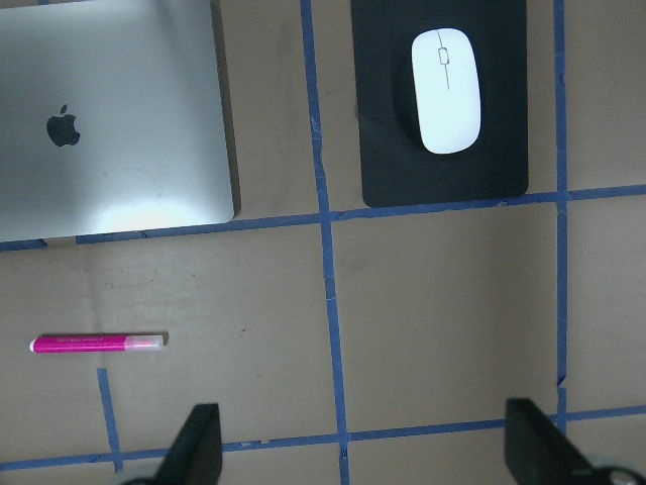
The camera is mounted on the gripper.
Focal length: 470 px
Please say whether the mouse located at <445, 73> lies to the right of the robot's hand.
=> yes
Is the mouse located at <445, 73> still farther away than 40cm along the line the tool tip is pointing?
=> no
